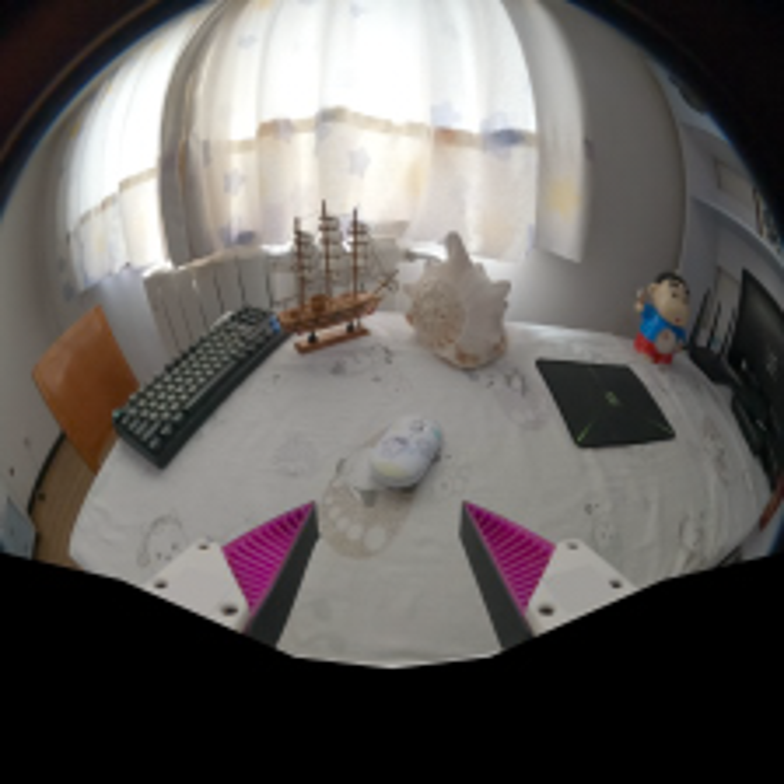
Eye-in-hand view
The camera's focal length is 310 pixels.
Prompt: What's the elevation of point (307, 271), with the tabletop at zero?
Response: 139mm

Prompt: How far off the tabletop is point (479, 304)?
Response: 96mm

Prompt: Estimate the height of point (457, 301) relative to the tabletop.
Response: 92mm

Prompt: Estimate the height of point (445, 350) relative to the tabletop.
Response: 17mm

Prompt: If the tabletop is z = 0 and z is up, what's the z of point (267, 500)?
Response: 0mm

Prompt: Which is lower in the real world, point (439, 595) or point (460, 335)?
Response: Point (439, 595)

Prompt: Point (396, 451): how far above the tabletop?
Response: 26mm

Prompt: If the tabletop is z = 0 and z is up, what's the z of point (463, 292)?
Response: 107mm

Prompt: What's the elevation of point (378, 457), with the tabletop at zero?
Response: 23mm

